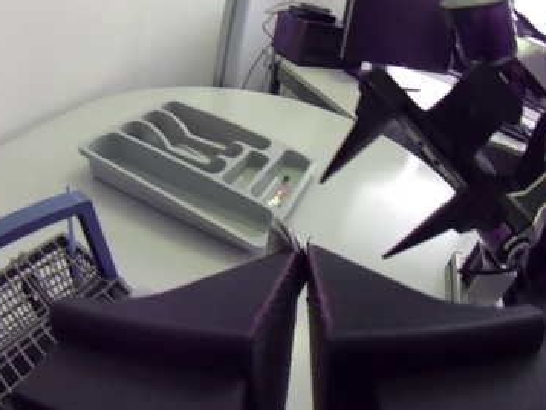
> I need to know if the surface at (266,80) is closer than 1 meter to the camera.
No
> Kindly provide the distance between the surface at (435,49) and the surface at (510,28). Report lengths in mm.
1397 millimeters
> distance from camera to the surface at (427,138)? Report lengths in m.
0.240 meters
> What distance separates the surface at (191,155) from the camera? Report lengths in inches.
24.7 inches
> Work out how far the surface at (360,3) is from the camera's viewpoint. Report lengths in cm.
108.7 centimeters
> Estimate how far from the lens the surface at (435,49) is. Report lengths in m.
1.355 meters
